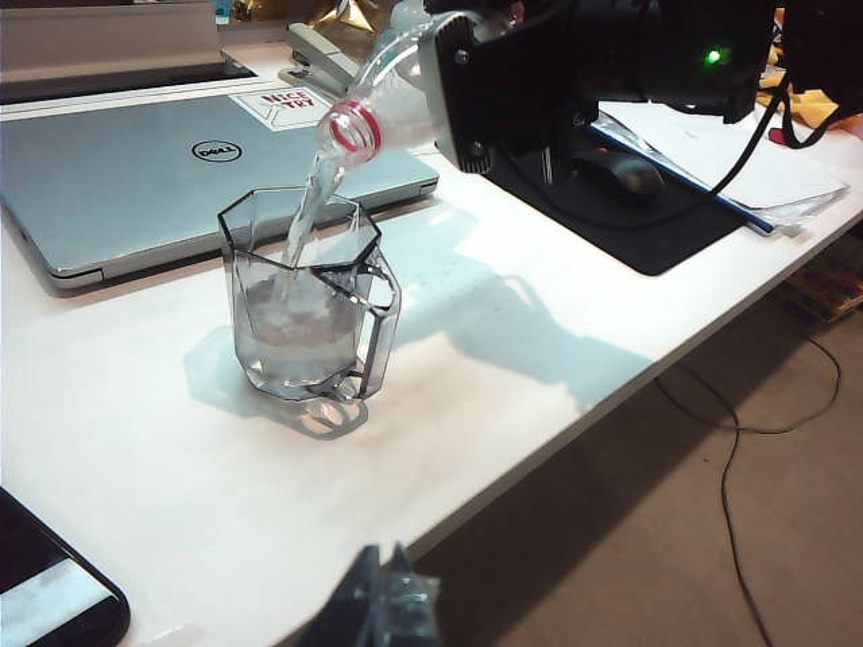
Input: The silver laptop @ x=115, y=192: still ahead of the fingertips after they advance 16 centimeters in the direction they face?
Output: Yes.
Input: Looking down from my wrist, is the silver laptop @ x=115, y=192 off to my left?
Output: Yes.
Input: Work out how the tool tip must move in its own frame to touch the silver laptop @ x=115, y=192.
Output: Left 23.6 centimeters / down 5.5 centimeters / forward 37.8 centimeters.
